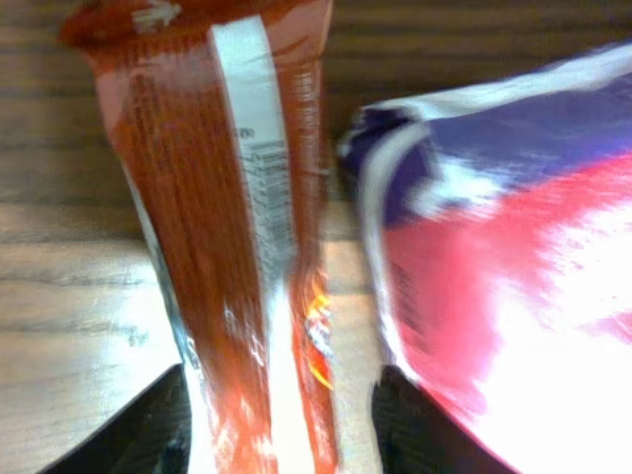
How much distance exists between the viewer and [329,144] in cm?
11.1

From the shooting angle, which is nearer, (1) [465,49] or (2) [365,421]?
(1) [465,49]

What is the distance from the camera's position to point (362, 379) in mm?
147

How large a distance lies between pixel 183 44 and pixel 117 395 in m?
0.102

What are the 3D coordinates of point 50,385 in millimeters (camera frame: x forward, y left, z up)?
(113, 74, -42)

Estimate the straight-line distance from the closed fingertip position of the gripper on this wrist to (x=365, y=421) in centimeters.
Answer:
7.4

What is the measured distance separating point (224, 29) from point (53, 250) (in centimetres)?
7.0

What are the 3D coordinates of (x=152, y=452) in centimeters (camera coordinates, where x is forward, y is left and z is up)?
(7.2, 2.9, -3.8)

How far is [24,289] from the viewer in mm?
101

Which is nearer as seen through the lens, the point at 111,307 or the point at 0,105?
the point at 0,105

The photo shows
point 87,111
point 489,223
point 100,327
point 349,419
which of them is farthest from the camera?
point 349,419

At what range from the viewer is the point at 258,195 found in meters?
0.075

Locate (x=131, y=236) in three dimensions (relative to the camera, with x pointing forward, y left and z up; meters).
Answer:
(0.104, 0.047, 0.000)

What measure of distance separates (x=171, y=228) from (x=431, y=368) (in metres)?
0.057

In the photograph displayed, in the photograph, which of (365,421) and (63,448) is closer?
(63,448)

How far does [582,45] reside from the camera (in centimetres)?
12.3

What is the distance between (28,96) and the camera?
86 mm

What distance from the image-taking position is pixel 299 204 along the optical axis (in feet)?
0.260

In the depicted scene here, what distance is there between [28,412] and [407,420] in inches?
4.24

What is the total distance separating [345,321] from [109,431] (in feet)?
0.274

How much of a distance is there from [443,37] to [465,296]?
0.070m

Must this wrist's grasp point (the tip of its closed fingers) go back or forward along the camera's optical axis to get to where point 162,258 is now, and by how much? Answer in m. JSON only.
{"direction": "back", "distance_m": 0.017}

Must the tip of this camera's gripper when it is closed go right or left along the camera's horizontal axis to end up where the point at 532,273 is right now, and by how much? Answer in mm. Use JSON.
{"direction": "right", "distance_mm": 45}

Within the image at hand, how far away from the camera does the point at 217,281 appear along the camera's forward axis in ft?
0.260

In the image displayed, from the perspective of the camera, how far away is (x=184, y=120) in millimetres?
69

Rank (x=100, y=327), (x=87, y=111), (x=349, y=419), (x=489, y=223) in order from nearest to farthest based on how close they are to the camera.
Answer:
1. (x=489, y=223)
2. (x=87, y=111)
3. (x=100, y=327)
4. (x=349, y=419)

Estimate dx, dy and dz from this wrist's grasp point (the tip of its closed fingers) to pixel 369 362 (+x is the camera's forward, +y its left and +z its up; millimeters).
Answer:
(50, -27, -8)
